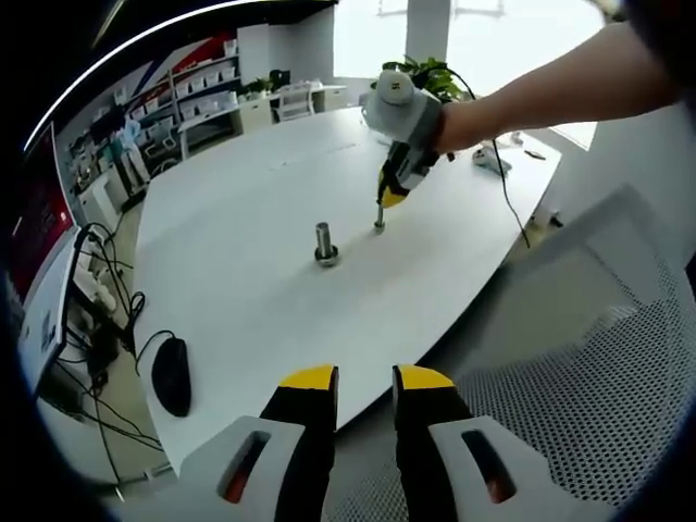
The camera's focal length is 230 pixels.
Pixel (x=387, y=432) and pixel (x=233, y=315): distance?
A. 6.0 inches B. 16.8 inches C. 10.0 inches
C
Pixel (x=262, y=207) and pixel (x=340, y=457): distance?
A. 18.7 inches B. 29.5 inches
A
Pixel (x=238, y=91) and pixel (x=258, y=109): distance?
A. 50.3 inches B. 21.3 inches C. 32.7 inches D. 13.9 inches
C
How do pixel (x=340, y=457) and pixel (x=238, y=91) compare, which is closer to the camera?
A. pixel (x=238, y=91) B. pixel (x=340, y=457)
B
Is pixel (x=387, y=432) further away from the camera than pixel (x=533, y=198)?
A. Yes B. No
B
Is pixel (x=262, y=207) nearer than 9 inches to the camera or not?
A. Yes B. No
B
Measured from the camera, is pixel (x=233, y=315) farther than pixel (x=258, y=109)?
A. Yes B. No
B
